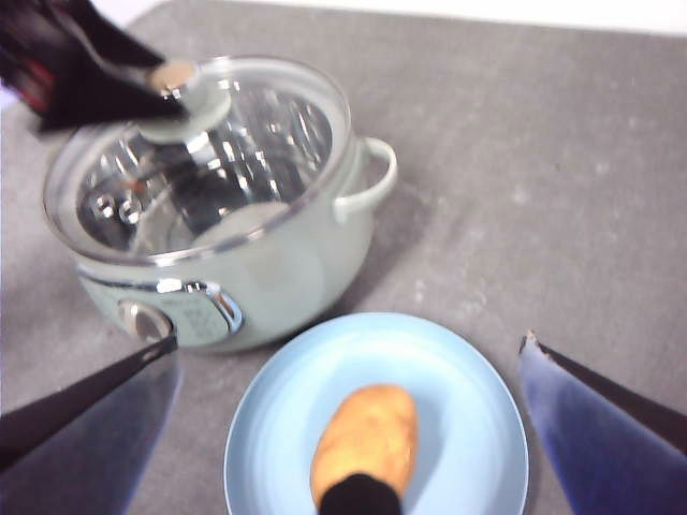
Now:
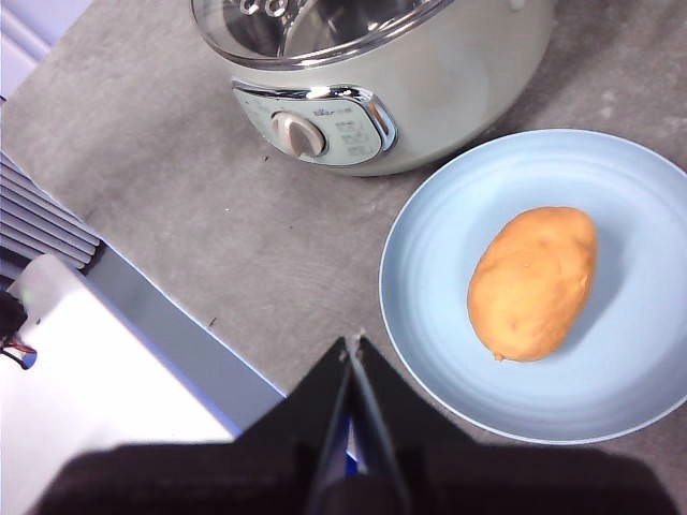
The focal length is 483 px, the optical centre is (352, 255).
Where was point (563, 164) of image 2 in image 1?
[388, 342]
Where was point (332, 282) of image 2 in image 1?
[174, 469]
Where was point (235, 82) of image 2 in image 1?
[81, 270]
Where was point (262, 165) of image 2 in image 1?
[104, 340]
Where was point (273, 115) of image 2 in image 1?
[119, 302]
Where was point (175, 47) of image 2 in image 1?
[19, 216]
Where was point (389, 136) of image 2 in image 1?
[235, 321]
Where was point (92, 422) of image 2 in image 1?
out of view
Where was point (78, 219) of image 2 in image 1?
out of view
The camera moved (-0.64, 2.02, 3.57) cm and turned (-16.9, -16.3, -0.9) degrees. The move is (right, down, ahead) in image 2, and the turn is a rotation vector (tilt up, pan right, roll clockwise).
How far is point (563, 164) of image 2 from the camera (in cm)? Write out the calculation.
In image 1: (388, 342)
Lens distortion: small
Without the rotation = (388, 342) rotated by (16.9, 16.3, 0.9) degrees = (533, 200)
Shift in y = 200 - 164 = 36 px
Pixels from centre = 200 - 255 = -55 px
Depth = (focal length × move down - pixels from centre × move ahead) / shift = (483 × 2.02 - (-55) × 3.57) / 36 = (975.66 - (-196.35)) / 36 = 1172.01 / 36 = 32.6 cm
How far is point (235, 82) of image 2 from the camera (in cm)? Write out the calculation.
In image 1: (81, 270)
Lens distortion: small
Without the rotation = (81, 270) rotated by (16.9, 16.3, 0.9) degrees = (236, 127)
Shift in y = 127 - 82 = 45 px
Pixels from centre = 127 - 255 = -128 px
Depth = (focal length × move down - pixels from centre × move ahead) / shift = (483 × 2.02 - (-128) × 3.57) / 45 = (975.66 - (-456.96)) / 45 = 1432.62 / 45 = 31.8 cm
